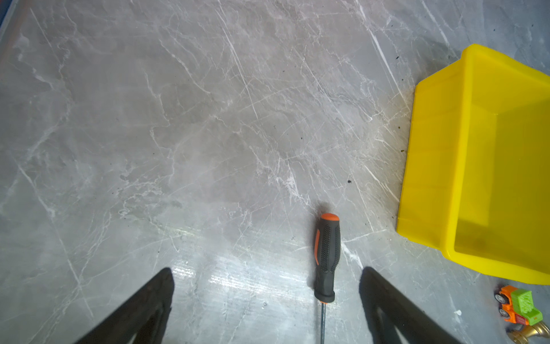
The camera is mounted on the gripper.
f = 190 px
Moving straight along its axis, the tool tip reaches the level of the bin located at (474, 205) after 18.3 cm.
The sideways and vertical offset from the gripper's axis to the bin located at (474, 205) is 32.8 cm right and 9.8 cm down.
